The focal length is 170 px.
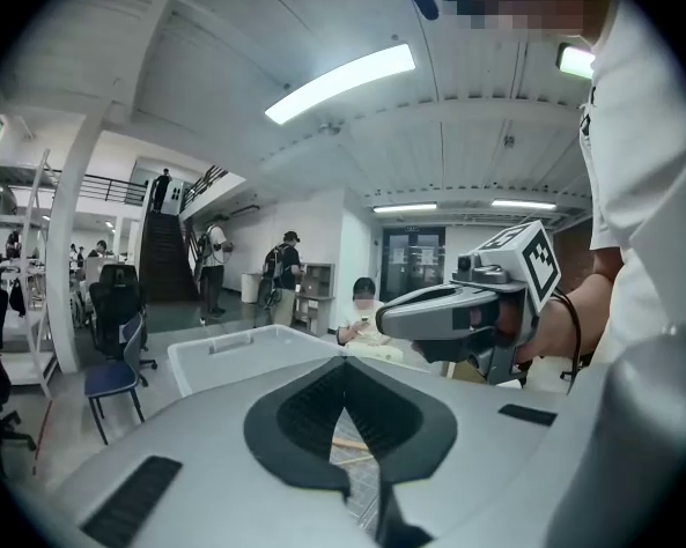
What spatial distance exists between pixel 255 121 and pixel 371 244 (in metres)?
3.52

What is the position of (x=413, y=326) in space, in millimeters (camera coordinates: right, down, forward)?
(59, 44, 137)

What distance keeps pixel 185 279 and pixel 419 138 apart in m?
5.66

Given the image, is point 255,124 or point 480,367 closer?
point 480,367

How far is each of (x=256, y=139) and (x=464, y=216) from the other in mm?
4596

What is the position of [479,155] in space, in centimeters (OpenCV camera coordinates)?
(186.5, -159.9, 172.7)

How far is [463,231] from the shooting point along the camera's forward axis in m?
4.05

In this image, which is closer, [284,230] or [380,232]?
[284,230]

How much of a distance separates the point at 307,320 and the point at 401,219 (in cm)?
349.5

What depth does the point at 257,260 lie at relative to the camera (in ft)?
13.43

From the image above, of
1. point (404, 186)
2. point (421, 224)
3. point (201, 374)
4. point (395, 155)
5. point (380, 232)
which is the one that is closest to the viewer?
point (201, 374)

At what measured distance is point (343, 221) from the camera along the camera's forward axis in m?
3.12

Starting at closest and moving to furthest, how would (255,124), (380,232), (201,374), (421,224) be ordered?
(201,374), (255,124), (421,224), (380,232)

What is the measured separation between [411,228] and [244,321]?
468.4 centimetres

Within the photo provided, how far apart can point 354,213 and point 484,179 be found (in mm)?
2484

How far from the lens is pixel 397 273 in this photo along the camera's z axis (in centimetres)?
493.4

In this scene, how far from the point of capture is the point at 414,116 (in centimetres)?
127.3

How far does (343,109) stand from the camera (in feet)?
4.61

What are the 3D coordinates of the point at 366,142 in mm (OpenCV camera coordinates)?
(308, -1715, 1938)

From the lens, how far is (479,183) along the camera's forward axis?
236.9cm

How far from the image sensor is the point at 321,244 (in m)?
3.29

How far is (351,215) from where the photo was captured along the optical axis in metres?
3.35

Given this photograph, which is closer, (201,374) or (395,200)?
(201,374)
